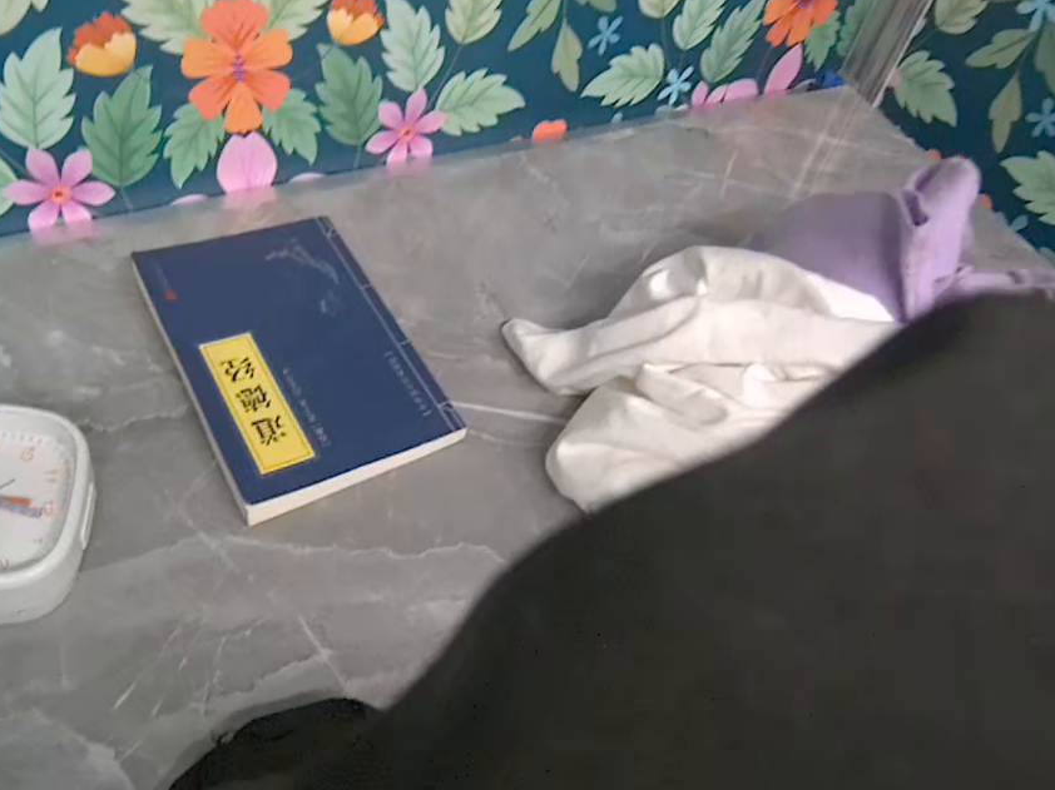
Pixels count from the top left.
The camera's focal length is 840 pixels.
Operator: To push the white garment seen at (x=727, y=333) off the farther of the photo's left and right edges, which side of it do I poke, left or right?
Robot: Right.
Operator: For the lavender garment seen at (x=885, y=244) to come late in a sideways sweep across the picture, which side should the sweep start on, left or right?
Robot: Left.
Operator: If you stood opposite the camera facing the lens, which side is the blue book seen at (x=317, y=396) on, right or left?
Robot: Right.
